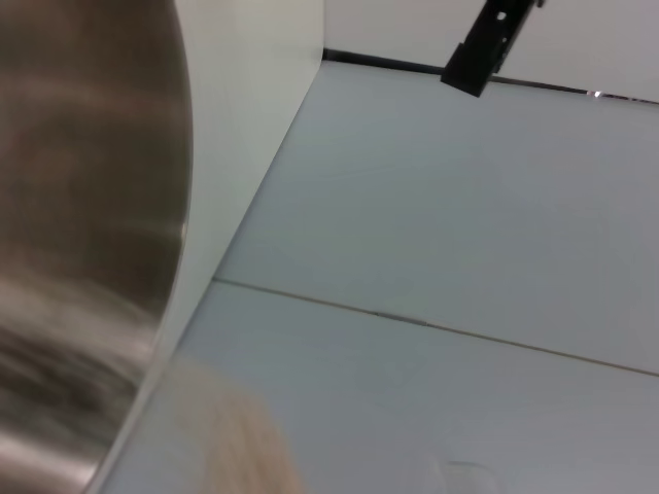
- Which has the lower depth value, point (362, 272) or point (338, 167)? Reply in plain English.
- Of the two, point (362, 272) and point (338, 167), the one nearest the camera is point (362, 272).
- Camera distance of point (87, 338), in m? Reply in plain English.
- The z-distance from the camera to point (87, 338) is 0.257 m.
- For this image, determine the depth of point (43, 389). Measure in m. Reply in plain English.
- Point (43, 389) sits 0.241 m from the camera.
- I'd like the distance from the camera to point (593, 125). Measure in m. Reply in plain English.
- Relative to the camera, point (593, 125) sits at a depth of 0.762 m.
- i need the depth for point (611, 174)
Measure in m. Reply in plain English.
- From the viewpoint of this photo, point (611, 174) is 0.698 m away.
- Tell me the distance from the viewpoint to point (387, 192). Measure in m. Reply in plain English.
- Looking through the camera, point (387, 192) is about 0.674 m away.
